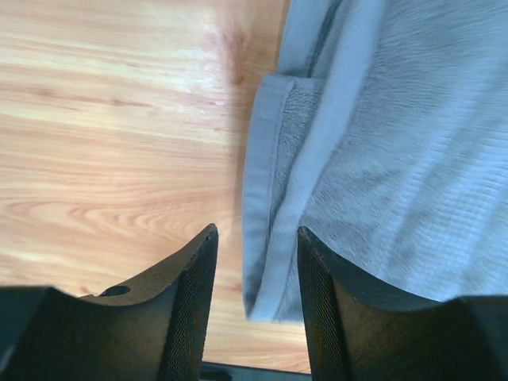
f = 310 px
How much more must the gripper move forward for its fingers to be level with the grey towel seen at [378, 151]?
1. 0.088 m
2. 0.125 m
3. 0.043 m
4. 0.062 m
3
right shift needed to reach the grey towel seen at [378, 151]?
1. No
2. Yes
2
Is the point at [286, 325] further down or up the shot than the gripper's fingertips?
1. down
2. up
1
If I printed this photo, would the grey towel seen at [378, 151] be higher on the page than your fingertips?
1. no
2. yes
2
